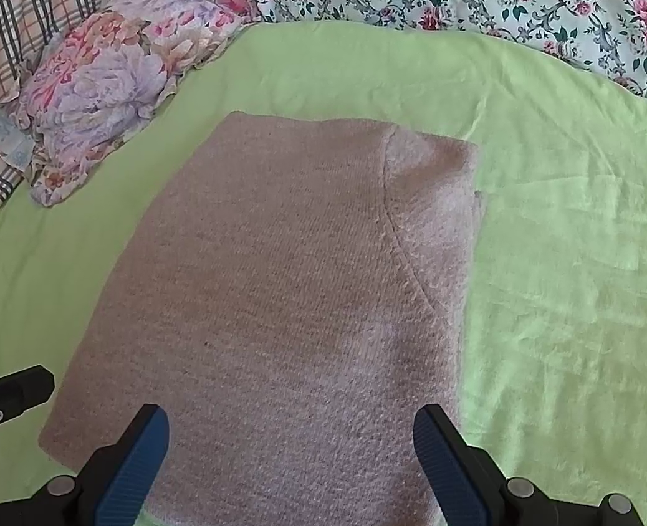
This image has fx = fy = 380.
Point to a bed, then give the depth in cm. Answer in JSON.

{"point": [606, 333], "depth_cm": 20}

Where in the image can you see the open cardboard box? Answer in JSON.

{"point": null}

